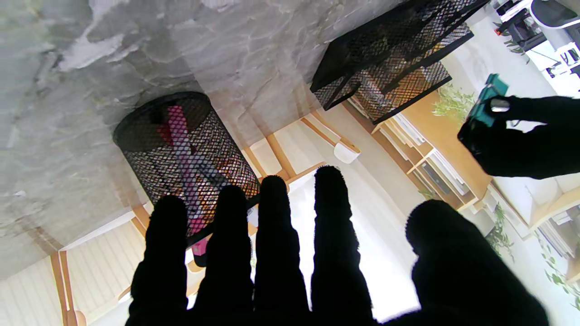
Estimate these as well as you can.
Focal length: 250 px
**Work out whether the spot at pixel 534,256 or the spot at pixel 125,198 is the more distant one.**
spot at pixel 534,256

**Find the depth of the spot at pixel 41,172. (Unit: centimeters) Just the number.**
16.7

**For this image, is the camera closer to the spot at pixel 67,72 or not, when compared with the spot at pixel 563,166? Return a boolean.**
True

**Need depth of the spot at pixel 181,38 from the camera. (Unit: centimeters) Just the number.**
13.1

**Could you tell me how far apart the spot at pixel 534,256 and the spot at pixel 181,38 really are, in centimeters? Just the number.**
77.9

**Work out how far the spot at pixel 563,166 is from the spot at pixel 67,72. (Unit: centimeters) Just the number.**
39.1

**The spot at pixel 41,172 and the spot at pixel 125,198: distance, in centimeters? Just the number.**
18.8

